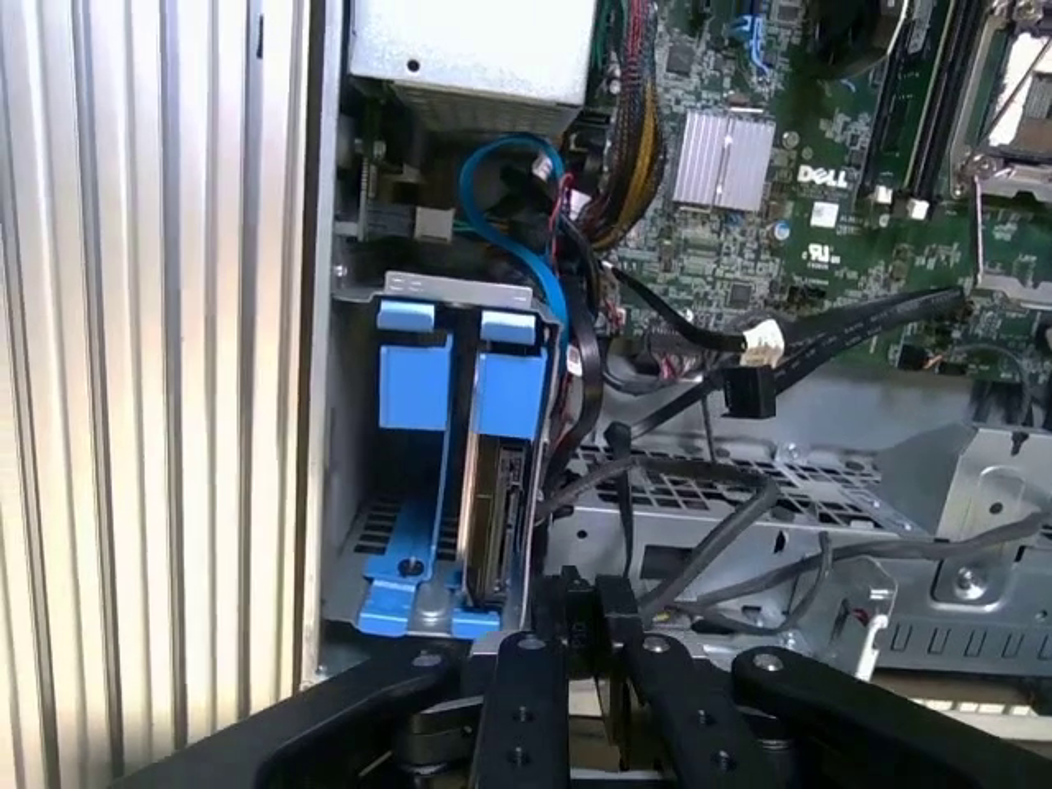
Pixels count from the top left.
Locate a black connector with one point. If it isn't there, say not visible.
(748, 392)

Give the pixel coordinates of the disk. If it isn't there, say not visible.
(493, 510)

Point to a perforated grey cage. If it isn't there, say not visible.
(835, 495)

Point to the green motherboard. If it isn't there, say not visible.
(740, 214)

